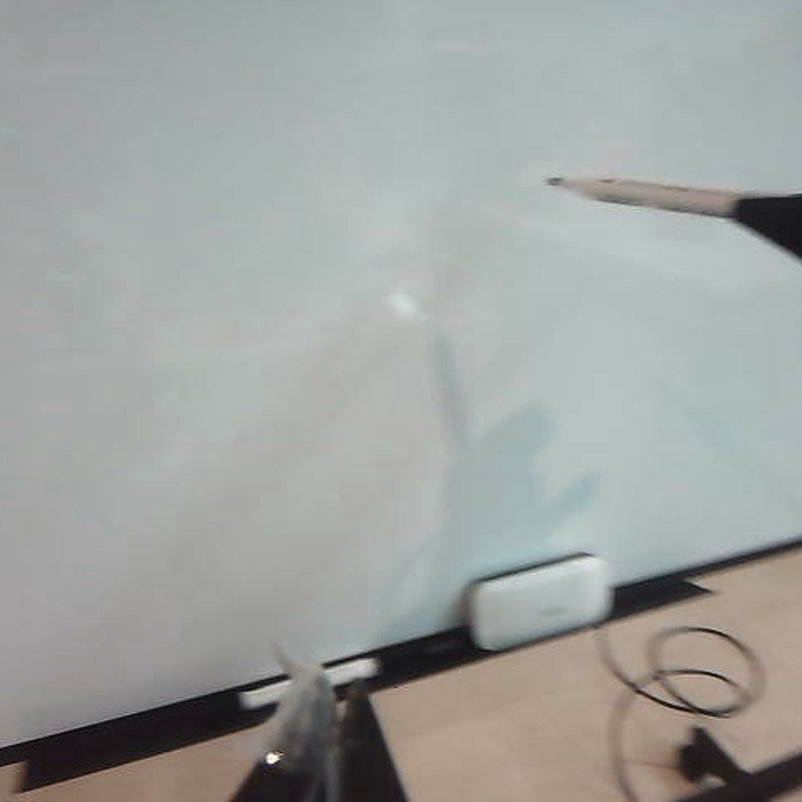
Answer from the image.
**Question:** side-to-side offset of the whiteboard at pixel (251, 351) from fingertips
Use cm.
**Answer:** Left 10.1 cm

**Question:** Would the whiteboard at pixel (251, 351) remain out ahead of the end effector after it moves 18 cm forward? Reply YES or NO.
**Answer:** YES

